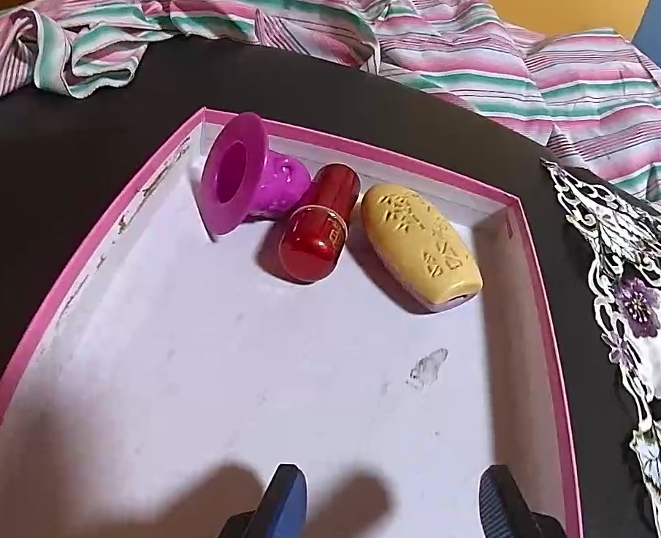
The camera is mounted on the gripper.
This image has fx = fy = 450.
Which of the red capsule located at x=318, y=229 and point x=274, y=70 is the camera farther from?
point x=274, y=70

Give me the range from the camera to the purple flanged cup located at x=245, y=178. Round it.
19 cm

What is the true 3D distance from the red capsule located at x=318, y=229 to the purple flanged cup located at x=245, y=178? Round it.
4 cm

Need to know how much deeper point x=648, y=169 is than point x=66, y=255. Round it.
37 cm

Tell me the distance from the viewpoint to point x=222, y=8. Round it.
37 cm

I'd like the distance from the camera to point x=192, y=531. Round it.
12 cm

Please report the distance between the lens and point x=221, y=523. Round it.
12 cm

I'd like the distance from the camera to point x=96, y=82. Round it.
29 cm

